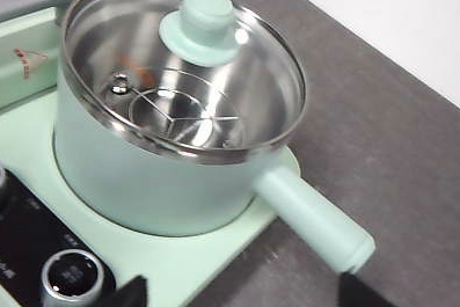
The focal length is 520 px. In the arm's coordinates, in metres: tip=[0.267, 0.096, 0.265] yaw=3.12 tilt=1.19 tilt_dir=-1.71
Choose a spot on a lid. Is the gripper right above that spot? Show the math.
Lid: pixel (172, 39)
Going straight down, the gripper lands: below the picture
Gap right in the picture ≈ -0.026 m
Gap up in the picture ≈ 0.213 m
Picture right, in the arm's axes = (cos(yaw), sin(yaw)) = (cos(3.12), sin(3.12)) = (-1.000, 0.022)
Picture up, in the arm's axes = (-sin(yaw), cos(yaw)) = (-0.022, -1.000)
Move = gap right × picture right + gap up × picture up = -0.026 × (-1.000, 0.022) + 0.213 × (-0.022, -1.000) = (0.021, -0.214) m
Target = tip + move = (0.267, 0.096) + (0.021, -0.214) = (0.288, -0.118) m
Length of the move = √(0.021² + (-0.214)²) = 0.215 m
Lined up (within 0.02 m)? 0.215 ≥ 0.02, so no
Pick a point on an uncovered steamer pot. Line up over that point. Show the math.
Uncovered steamer pot: pixel (182, 89)
Going straight down, the gripper lands: below the picture
Gap right in the picture ≈ -0.008 m
Gap up in the picture ≈ 0.244 m
Picture right, in the arm's axes = (cos(yaw), sin(yaw)) = (cos(3.12), sin(3.12)) = (-1.000, 0.022)
Picture up, in the arm's axes = (-sin(yaw), cos(yaw)) = (-0.022, -1.000)
Move = gap right × picture right + gap up × picture up = -0.008 × (-1.000, 0.022) + 0.244 × (-0.022, -1.000) = (0.003, -0.244) m
Target = tip + move = (0.267, 0.096) + (0.003, -0.244) = (0.270, -0.148) m
Length of the move = √(0.003² + (-0.244)²) = 0.244 m
Lined up before moving (within 0.02 m)? 0.244 ≥ 0.02, so no
